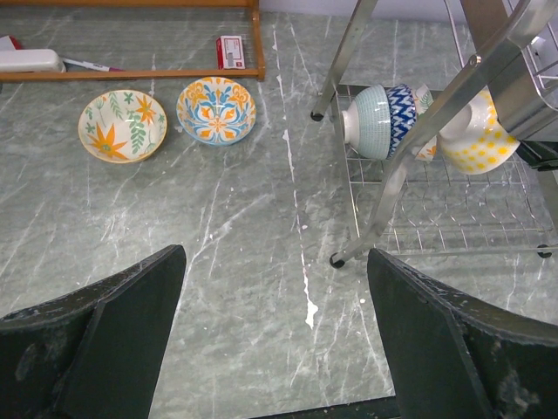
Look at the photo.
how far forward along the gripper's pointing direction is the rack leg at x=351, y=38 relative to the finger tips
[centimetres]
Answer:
38.9
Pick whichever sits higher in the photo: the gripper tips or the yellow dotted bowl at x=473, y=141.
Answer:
the yellow dotted bowl at x=473, y=141
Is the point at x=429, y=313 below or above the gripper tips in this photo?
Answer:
below
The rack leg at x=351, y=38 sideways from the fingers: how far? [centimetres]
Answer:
9.2 right
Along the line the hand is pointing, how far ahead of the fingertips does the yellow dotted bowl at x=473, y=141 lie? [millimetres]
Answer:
269
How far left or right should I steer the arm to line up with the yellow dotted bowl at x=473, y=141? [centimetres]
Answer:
24.6 right
